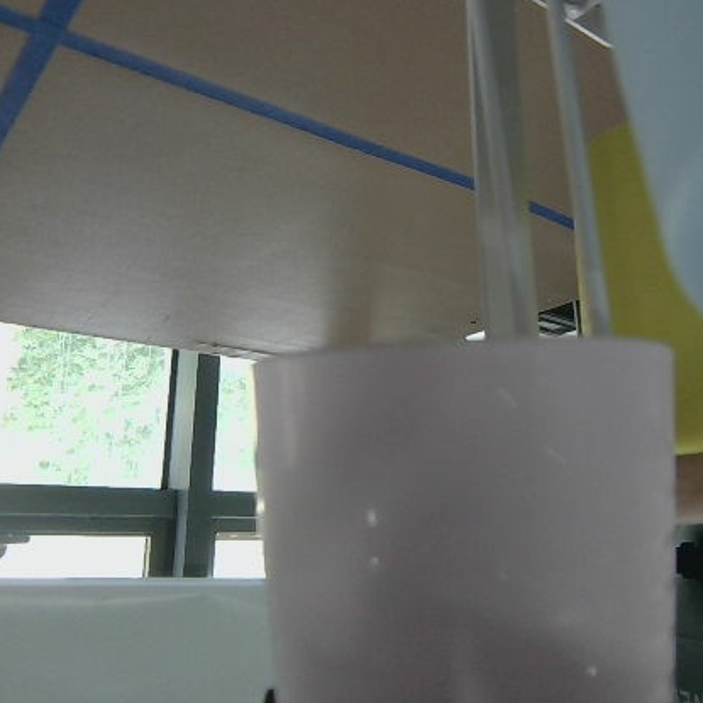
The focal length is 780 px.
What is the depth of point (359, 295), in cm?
56.6
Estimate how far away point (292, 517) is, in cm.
10.0
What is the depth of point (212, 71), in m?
0.307
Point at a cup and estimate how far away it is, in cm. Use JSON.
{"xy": [470, 495], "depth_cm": 9.0}
